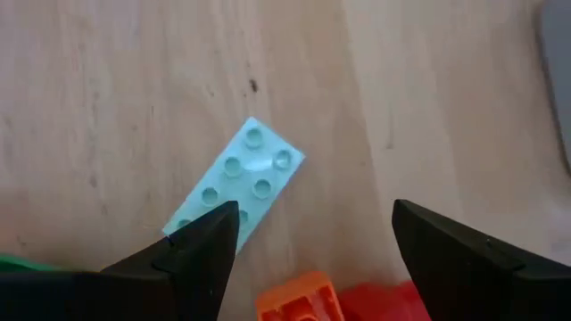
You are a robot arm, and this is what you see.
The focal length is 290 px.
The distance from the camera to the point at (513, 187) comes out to 16.6 centimeters.
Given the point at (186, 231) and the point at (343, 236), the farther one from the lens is the point at (343, 236).
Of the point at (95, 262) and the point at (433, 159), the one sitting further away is the point at (433, 159).
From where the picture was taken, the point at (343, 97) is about 15.4 centimeters away.
